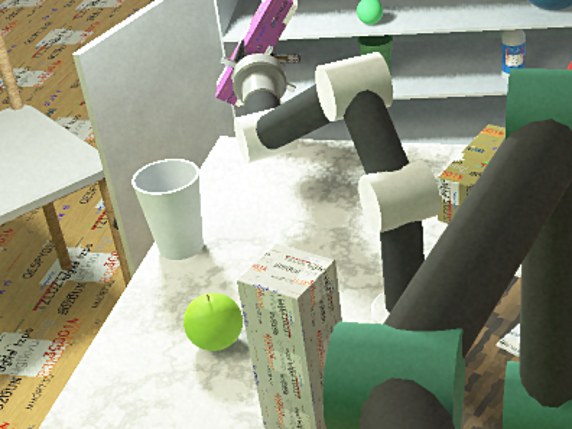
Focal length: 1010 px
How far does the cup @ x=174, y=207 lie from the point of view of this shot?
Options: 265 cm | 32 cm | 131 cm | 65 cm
131 cm
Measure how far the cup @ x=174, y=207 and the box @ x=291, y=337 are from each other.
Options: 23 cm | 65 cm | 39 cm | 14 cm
39 cm
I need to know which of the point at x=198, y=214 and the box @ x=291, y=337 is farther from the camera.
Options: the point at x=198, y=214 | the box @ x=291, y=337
the point at x=198, y=214
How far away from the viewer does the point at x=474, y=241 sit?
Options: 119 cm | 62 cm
62 cm
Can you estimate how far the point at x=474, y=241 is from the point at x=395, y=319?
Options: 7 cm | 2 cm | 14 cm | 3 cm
7 cm
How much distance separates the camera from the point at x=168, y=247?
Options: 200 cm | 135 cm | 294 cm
135 cm
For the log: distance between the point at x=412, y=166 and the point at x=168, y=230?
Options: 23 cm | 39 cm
39 cm
